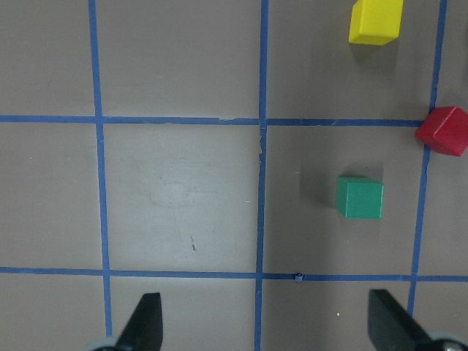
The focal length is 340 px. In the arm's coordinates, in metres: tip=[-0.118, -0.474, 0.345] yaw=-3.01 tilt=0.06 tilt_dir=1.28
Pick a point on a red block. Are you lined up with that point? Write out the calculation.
Red block: pixel (442, 131)
Going straight down, the gripper lands at: (249, 178)
Offset right in the picture ~ 0.253 m
Offset up in the picture ~ 0.067 m
Picture right, in the arm's axes = (cos(yaw), sin(yaw)) = (cos(-3.01), sin(-3.01)) = (-0.991, -0.131)
Picture up, in the arm's axes = (-sin(yaw), cos(yaw)) = (0.131, -0.991)
Move = offset right * picture right + offset up * picture up = 0.253 * (-0.991, -0.131) + 0.067 * (0.131, -0.991) = (-0.242, -0.100) m
Goal = tip + move = (-0.118, -0.474) + (-0.242, -0.100) = (-0.360, -0.574) m
Length of the move = sqrt((-0.242)**2 + (-0.100)**2) = 0.262 m
Lined up (within 0.02 m)? 0.262 >= 0.02, so no
